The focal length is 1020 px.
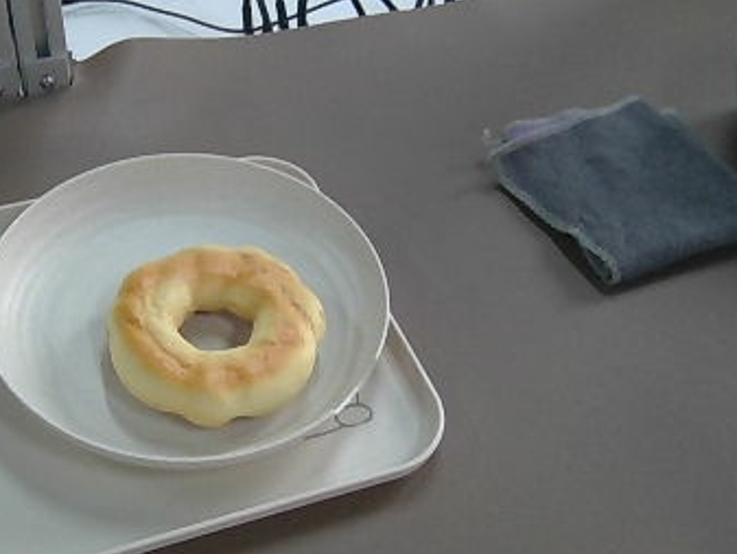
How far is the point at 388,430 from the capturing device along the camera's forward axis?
0.479 meters

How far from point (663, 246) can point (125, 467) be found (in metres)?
0.312

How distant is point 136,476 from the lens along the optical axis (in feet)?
1.455

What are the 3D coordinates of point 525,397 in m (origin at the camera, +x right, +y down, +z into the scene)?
(0.076, 0.059, 0.504)

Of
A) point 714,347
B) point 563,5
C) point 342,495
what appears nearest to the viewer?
point 342,495

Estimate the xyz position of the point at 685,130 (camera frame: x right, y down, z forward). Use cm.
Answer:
(19.4, -9.0, 65.6)

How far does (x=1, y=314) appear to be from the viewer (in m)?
0.477

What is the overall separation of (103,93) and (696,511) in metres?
0.415

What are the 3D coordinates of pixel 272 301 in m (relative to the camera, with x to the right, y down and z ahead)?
(-0.046, 0.012, 0.486)

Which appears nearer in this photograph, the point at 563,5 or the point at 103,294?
the point at 103,294

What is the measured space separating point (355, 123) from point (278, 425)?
24.0 cm

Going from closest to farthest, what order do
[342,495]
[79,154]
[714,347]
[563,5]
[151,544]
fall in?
[151,544] → [342,495] → [714,347] → [79,154] → [563,5]

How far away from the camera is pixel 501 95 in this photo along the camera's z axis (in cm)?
67.4

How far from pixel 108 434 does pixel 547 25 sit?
0.447 meters

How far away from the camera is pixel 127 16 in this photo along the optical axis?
0.875 meters

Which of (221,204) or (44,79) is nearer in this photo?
(221,204)

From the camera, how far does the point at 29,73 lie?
608 millimetres

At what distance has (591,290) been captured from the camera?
1.837 ft

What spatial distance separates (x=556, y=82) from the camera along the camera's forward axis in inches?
27.13

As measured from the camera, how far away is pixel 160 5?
0.888 m

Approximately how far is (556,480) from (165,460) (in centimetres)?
17.8

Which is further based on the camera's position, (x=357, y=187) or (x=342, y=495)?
(x=357, y=187)

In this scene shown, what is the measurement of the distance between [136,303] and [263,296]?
0.061 metres
